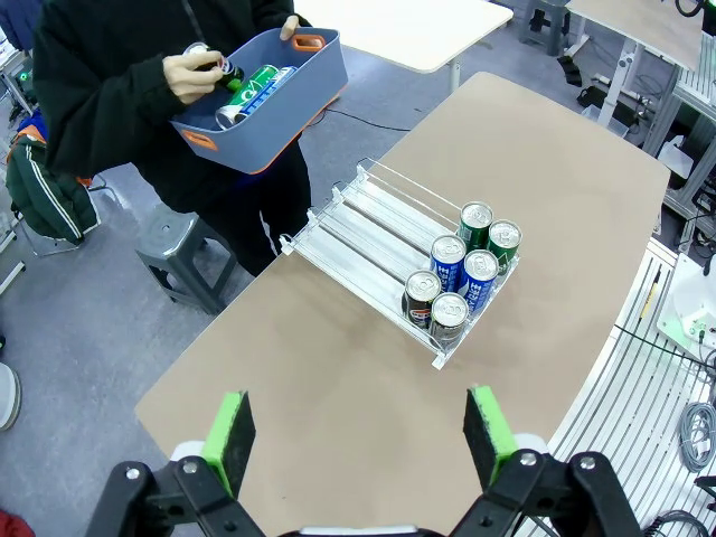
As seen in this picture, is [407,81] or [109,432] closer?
[109,432]

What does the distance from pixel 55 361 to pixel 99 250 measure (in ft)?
2.290

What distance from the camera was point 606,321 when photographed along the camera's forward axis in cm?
63.5

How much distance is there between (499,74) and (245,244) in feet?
7.246

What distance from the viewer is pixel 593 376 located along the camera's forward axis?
708mm

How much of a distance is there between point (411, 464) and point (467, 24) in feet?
4.280

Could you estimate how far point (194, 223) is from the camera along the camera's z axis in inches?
57.35

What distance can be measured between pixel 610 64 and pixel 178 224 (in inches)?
123.15

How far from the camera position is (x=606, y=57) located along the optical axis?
242.5 centimetres

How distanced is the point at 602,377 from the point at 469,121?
65.6cm

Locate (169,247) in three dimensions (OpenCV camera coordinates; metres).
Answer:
(-0.721, -0.089, 1.409)

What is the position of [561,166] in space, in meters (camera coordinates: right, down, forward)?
(0.454, -0.237, 0.809)

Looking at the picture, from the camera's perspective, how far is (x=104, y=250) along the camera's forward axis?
6.544 ft

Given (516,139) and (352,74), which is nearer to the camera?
(516,139)

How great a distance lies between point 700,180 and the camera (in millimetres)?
1372

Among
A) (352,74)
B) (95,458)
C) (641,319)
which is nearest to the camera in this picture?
(641,319)

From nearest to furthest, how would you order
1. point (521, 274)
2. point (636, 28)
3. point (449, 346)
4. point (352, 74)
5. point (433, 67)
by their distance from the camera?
point (449, 346)
point (521, 274)
point (433, 67)
point (636, 28)
point (352, 74)

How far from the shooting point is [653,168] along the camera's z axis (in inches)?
31.07

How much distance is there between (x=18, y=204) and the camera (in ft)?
5.016

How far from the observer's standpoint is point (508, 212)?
76.6 cm

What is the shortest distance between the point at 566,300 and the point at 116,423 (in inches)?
71.53

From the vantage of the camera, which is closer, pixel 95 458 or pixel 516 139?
pixel 516 139

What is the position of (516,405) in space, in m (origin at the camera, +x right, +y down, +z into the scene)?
(0.253, 0.217, 0.592)
